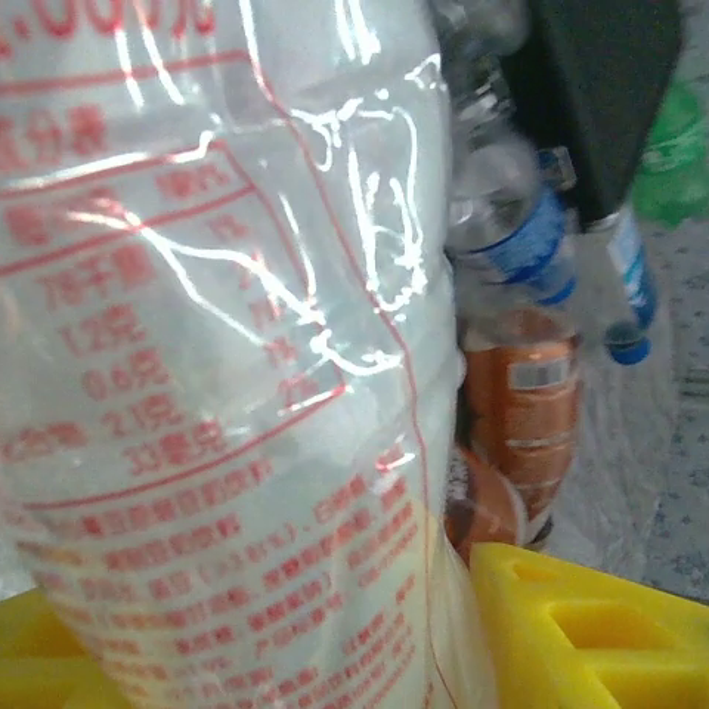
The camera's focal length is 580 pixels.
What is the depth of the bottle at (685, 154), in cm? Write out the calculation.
True span: about 10.4 cm
Edges: (663, 223), (701, 105)
Apparent span = sqrt((701 - 663)^2 + (223 - 105)^2) = 124 px
Distance = focal length * true span / apparent span = 580 * 10.4 / 124 = 48.6 cm
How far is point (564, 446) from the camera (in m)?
0.306
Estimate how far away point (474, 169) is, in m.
0.256
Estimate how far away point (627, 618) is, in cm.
6.8
